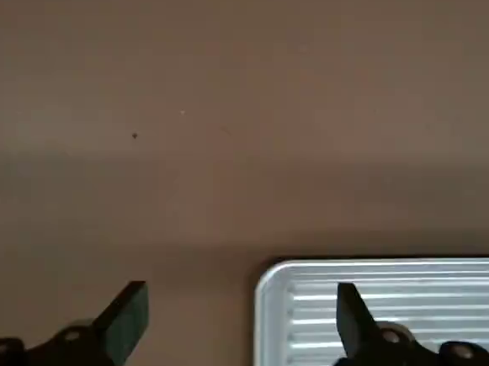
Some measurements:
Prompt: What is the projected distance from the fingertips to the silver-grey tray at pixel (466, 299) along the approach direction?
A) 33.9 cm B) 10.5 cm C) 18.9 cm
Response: B

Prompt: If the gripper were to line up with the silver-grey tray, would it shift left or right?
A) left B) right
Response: B

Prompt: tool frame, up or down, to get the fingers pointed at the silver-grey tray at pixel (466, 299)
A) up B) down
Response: B

